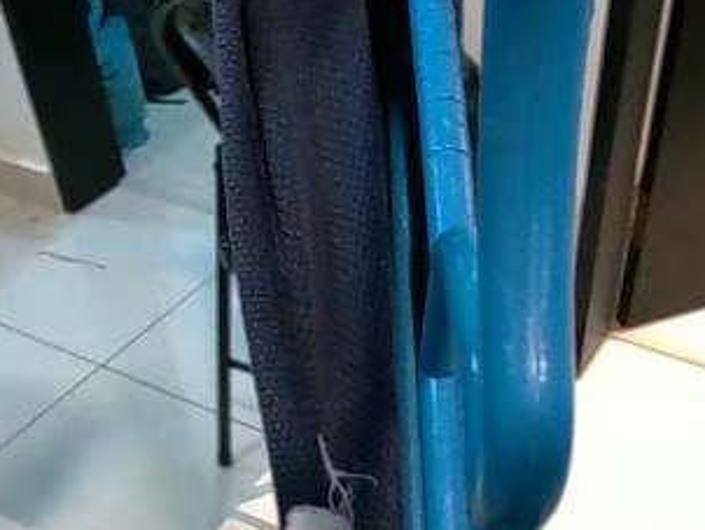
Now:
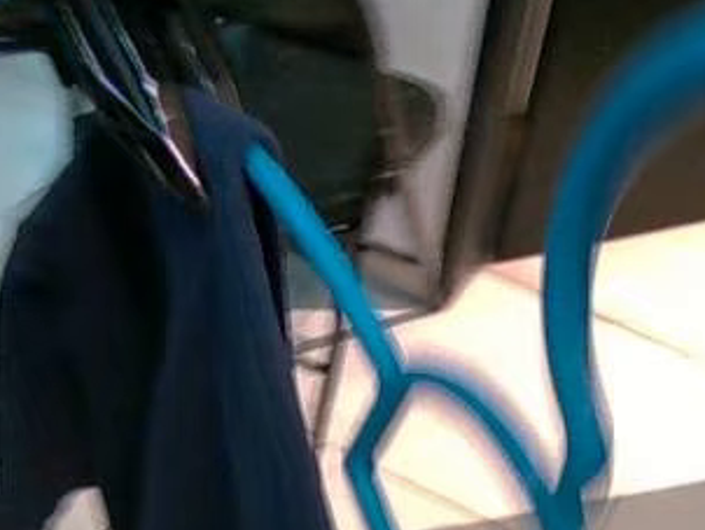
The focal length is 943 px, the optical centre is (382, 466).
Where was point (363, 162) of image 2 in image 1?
hidden
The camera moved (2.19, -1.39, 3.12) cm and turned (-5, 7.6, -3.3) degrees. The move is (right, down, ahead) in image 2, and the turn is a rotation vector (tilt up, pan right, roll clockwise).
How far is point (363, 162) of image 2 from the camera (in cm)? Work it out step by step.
Same point in image 1: hidden, so can't triangulate
Depth by eye ≈ 94.9 cm
